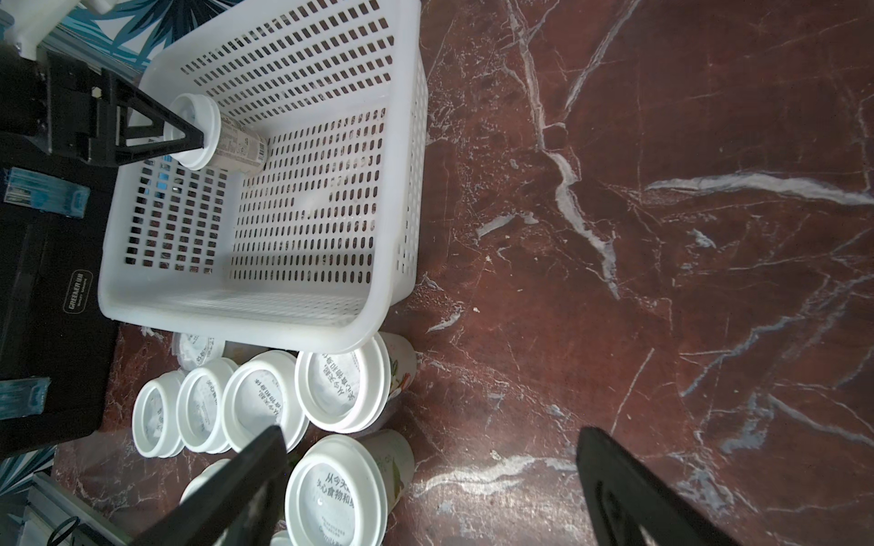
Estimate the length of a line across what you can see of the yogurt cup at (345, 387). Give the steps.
Real size: about 8.9 cm
Edge pixels: (299, 400), (416, 369)
Size in pixels = sqrt((416 - 299)^2 + (400 - 369)^2) = 121 px
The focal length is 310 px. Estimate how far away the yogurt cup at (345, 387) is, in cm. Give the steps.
Distance = focal length * real size / size in pixels = 310 * 8.9 / 121 = 22.8 cm
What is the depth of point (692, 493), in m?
0.179
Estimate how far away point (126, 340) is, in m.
0.479
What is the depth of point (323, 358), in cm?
22.0
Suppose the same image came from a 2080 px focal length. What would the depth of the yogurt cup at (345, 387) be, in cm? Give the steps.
Distance = focal length * real size / size in pixels = 2080 * 8.9 / 121 = 153.0 cm
